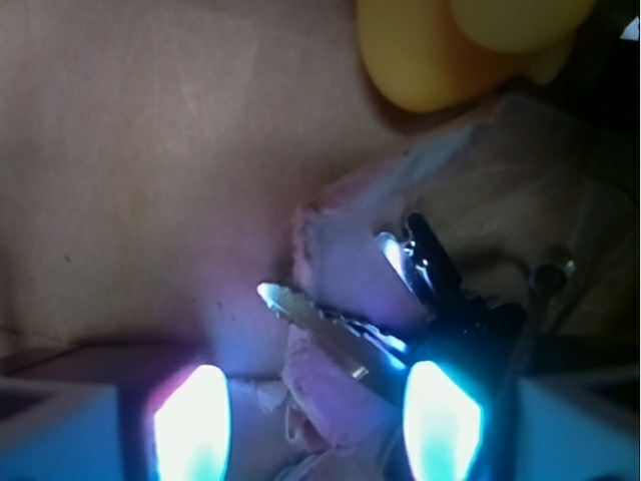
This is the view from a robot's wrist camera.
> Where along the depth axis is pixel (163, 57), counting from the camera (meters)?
0.05
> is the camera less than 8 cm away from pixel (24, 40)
yes
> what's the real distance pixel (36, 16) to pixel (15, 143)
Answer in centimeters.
2
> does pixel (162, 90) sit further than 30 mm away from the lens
yes
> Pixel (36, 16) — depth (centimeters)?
4
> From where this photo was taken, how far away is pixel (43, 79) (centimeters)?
4
